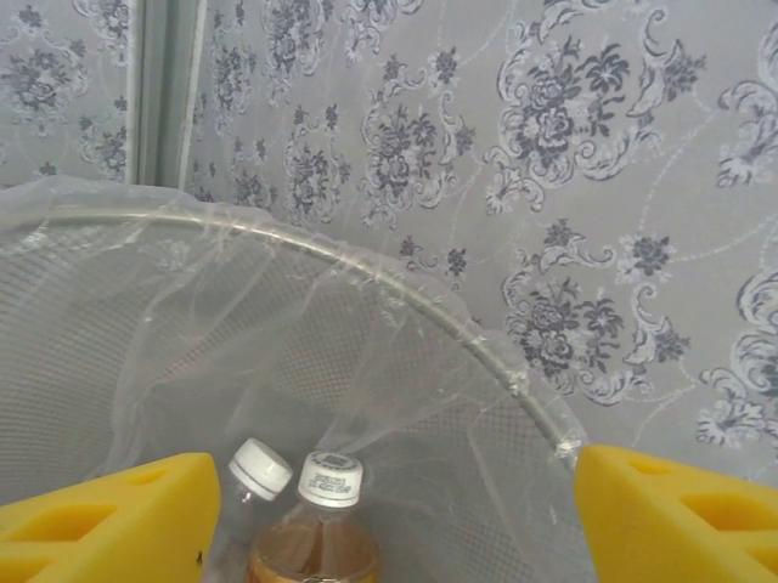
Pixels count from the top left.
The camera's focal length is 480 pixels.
Input: how about the copper-brown bottle seen at (316,553), up or down from the gripper axis in the gripper cam?
Output: Down.
Input: If the gripper were to line up with the copper-brown bottle seen at (316,553), would it shift left or right?
Output: Left.
